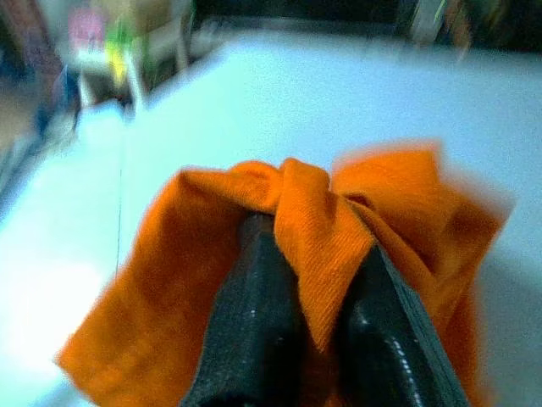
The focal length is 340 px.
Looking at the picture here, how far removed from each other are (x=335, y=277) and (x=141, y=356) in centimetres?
7.1

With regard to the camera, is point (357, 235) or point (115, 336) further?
point (115, 336)

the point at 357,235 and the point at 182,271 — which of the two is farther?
the point at 182,271

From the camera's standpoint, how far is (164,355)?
98 millimetres

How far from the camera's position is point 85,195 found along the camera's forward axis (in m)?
0.333

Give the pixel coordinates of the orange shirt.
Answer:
(212, 280)

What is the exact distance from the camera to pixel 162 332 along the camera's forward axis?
9.8 centimetres

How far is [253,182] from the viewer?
0.092 metres

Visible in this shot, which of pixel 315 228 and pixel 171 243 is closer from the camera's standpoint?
pixel 315 228

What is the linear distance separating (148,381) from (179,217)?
0.162 ft

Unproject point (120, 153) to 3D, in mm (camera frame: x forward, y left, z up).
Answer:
(381, 167, 52)

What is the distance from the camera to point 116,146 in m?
0.392

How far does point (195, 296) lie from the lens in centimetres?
9.9

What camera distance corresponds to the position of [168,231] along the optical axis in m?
0.093

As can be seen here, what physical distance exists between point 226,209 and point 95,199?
28.1 centimetres

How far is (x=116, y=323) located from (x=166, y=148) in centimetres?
31.3

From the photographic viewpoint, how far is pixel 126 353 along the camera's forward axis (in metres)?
0.098

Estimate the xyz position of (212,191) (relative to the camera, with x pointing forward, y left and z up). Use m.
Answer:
(0.092, 0.015, 0.002)
